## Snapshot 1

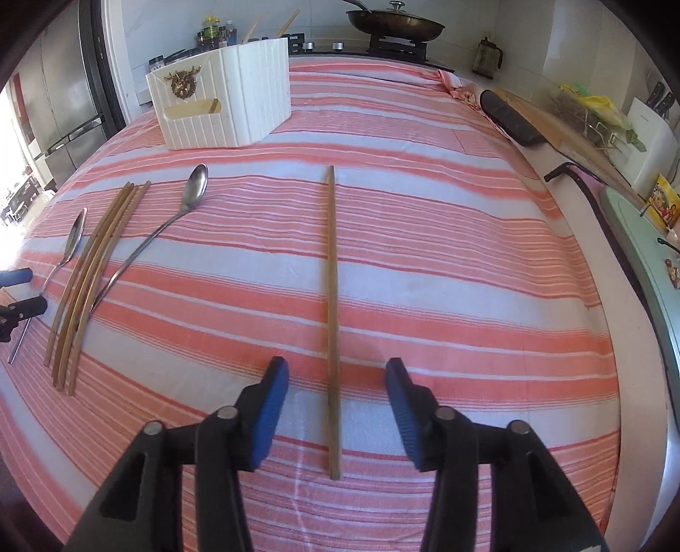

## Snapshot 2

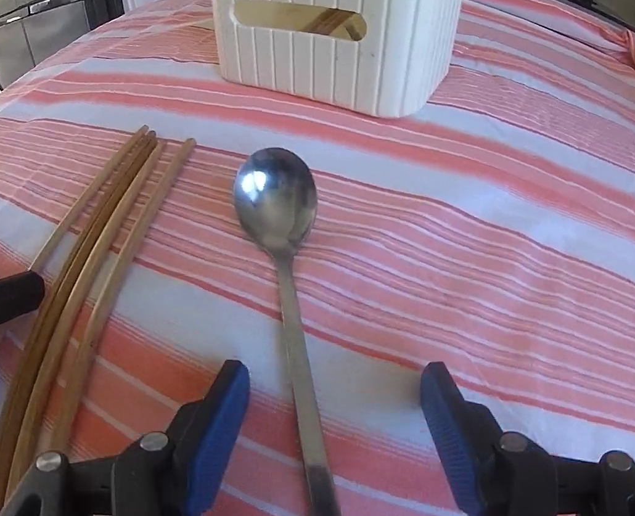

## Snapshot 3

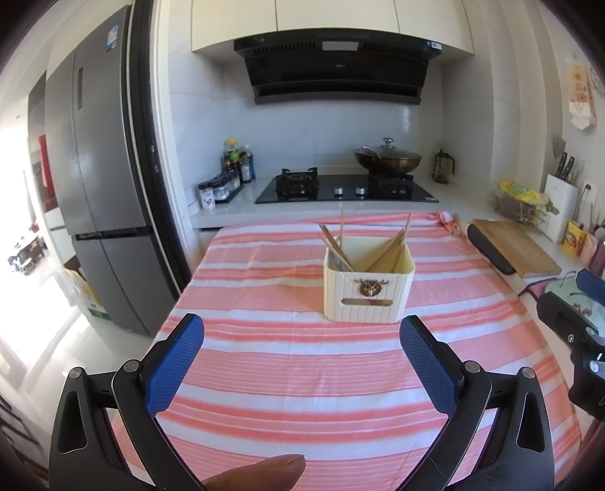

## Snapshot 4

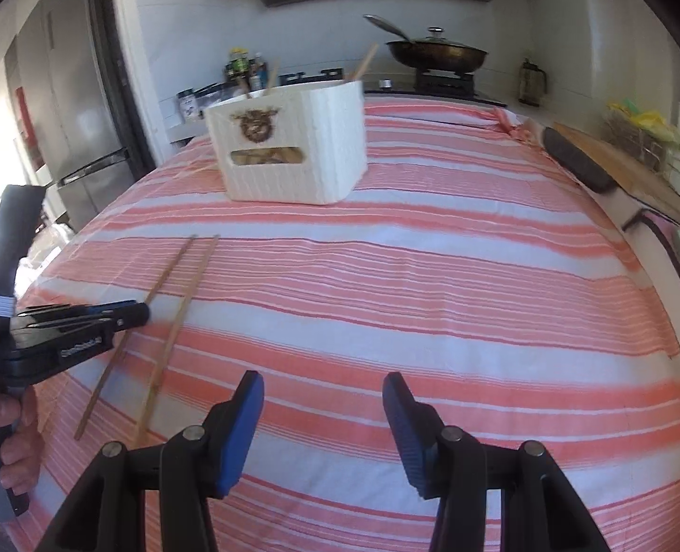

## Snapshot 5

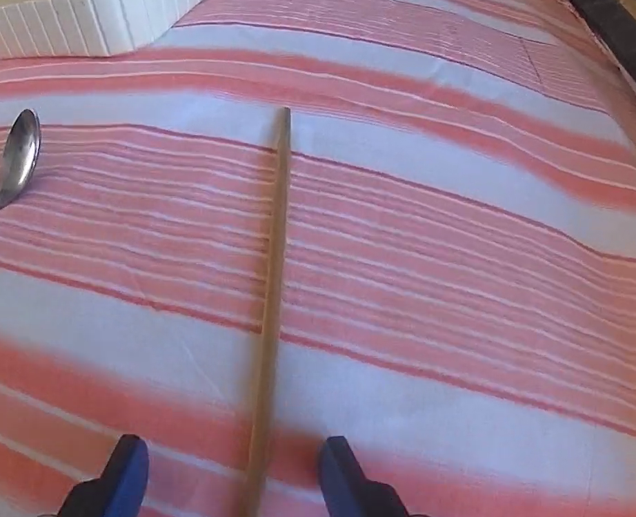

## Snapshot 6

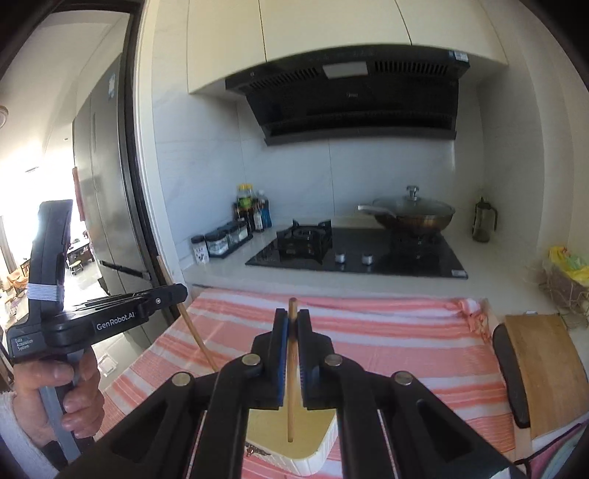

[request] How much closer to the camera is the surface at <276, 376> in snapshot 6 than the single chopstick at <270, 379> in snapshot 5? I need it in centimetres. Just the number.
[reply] 5.1
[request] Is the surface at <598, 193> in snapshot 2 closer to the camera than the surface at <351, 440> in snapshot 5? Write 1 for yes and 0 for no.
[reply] 0
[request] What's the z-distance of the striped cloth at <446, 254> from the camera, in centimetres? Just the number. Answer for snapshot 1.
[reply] 16.6
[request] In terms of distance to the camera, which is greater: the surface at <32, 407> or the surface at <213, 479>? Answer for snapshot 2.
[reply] surface at <32, 407>
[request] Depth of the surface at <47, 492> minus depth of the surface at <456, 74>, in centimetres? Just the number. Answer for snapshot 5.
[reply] -12.5
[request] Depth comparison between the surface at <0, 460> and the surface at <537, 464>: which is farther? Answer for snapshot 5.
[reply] surface at <537, 464>
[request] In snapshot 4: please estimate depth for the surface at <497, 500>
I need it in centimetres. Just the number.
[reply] 9.2
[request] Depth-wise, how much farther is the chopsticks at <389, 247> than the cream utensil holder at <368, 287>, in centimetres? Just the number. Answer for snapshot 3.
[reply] 7.3
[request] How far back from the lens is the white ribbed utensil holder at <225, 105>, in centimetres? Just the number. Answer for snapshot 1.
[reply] 20.2
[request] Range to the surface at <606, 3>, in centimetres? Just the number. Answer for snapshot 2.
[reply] 64.0
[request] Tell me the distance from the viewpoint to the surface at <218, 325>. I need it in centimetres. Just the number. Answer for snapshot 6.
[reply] 57.5
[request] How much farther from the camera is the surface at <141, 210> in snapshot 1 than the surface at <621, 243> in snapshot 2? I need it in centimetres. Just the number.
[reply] 3.6
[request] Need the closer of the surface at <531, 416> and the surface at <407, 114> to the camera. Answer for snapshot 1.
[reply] surface at <531, 416>
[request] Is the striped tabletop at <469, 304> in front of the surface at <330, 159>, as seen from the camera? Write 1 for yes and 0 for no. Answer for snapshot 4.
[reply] 1
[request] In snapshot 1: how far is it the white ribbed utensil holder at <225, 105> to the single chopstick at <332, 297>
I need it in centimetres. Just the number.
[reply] 23.4
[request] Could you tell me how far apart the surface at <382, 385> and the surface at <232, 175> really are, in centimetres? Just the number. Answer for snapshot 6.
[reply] 114.7
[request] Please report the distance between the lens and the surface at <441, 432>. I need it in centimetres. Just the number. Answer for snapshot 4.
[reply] 7.3
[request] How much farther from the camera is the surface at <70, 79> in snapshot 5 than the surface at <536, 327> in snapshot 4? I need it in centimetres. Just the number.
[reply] 3.6
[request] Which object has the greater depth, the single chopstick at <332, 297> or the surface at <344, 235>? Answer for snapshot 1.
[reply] surface at <344, 235>
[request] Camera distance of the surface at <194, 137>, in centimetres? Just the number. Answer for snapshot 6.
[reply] 79.6
